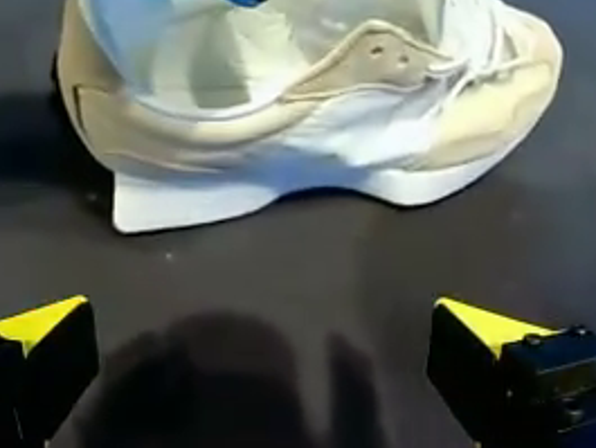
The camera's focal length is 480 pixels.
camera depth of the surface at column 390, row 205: 10 inches
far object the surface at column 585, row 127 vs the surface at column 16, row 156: the surface at column 585, row 127
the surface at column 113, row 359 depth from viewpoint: 8 inches
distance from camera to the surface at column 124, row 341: 8 inches
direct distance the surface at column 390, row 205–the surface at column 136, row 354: 6 inches
